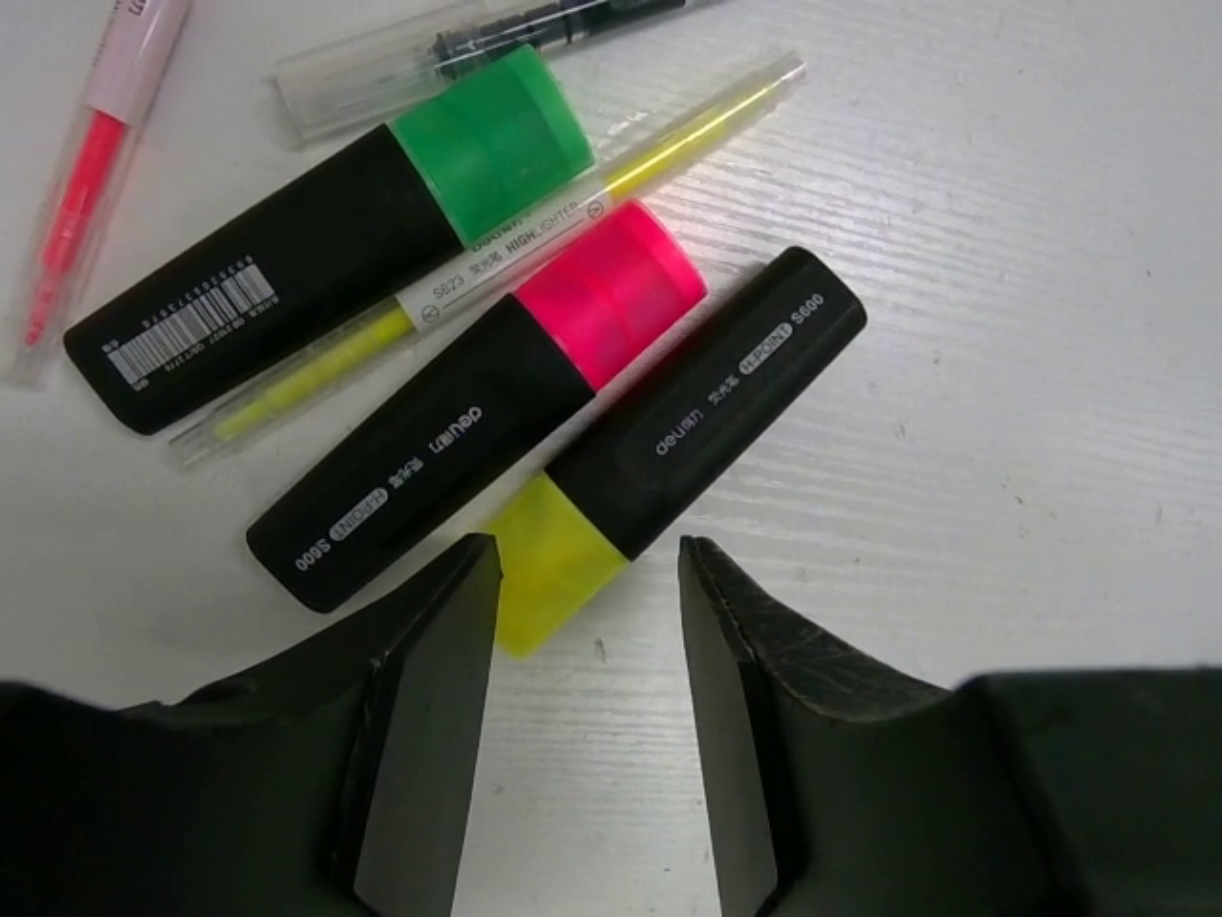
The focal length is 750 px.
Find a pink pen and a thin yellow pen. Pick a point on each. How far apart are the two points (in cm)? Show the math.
Pink pen: pixel (142, 33), depth ≈ 13.6 cm
Thin yellow pen: pixel (520, 247), depth ≈ 15.0 cm
Difference in the image plane ≈ 7.7 cm
Depth difference = 15.0 − 13.6 = 1.4 cm
Straight-line distance = √(difference in the image plane² + depth difference²) = √(7.7² + 1.4²) = 7.8 cm
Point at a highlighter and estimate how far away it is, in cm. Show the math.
Position in the image: (537, 358)
Edge pixels: (282, 584), (670, 239)
Size in the image = √((670 − 282)² + (584 − 239)²) = 519 px
Physical size ≈ 10.3 cm
Distance from the camera = focal length × physical size ÷ size in the image = 750 × 10.3 ÷ 519 = 14.9 cm
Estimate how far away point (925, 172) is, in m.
0.175
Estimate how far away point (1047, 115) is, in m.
0.179
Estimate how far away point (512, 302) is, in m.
0.147
